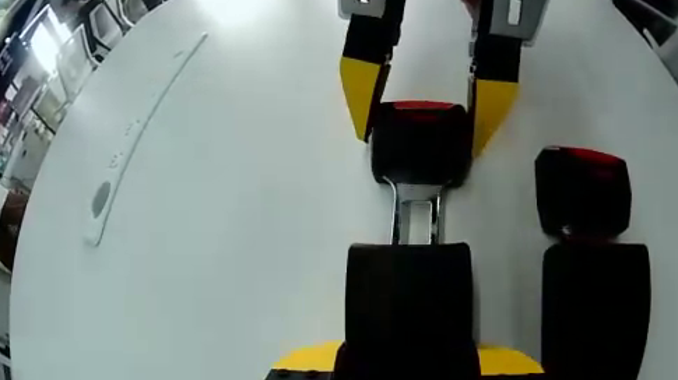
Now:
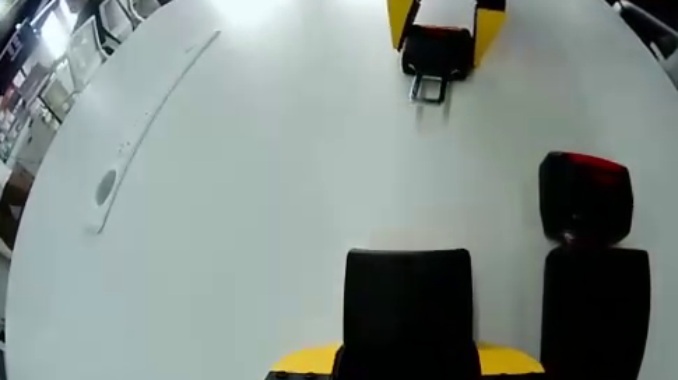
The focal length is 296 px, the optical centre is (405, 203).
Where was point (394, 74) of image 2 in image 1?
hidden
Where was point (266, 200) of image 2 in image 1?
[260, 206]
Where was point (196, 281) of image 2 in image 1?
[194, 290]
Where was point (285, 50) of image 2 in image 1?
[274, 51]
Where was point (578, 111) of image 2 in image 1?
[572, 102]
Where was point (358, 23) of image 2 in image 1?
hidden
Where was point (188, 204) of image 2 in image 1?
[182, 213]
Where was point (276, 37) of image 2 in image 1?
[264, 37]
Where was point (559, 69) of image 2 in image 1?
[553, 59]
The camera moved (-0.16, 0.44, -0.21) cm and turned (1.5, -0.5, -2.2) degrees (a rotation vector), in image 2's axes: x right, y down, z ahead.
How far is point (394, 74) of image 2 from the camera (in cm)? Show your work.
Match in image 1: hidden, so can't triangulate
Depth by eye ≈ 20.6 cm
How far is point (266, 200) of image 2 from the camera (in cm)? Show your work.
Match in image 1: (260, 206)
Lens distortion: too large to triangulate
Depth by eye ≈ 16.2 cm
